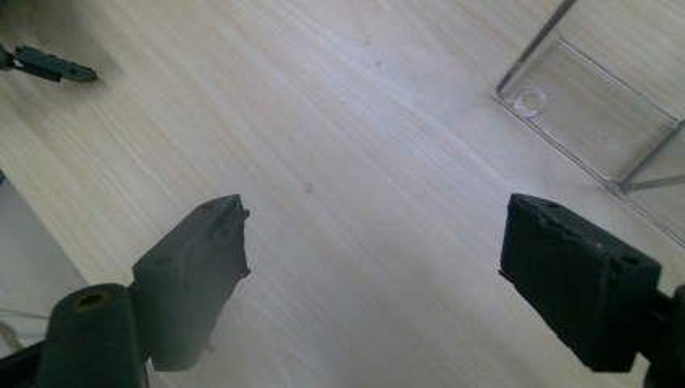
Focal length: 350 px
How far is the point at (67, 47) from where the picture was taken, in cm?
Around 25.5 centimetres.
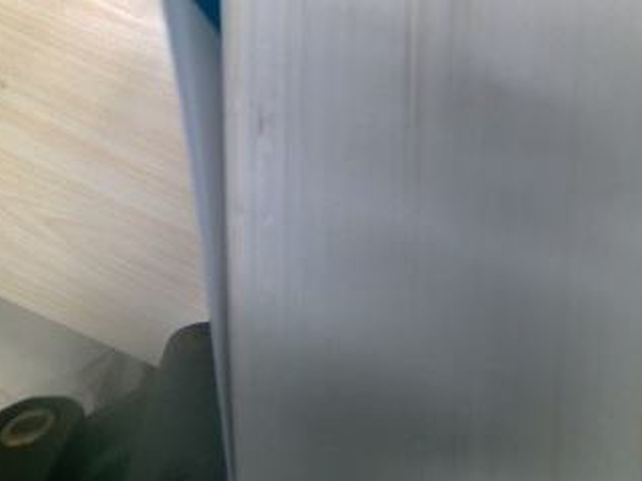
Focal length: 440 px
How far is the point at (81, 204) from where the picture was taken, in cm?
Around 31.5 centimetres.
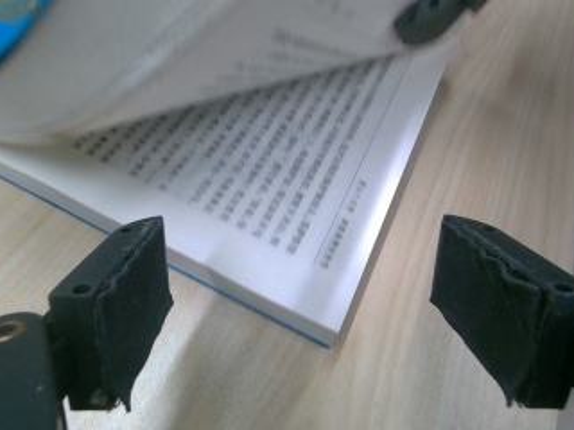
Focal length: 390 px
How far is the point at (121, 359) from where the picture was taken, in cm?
Around 6.9 centimetres.
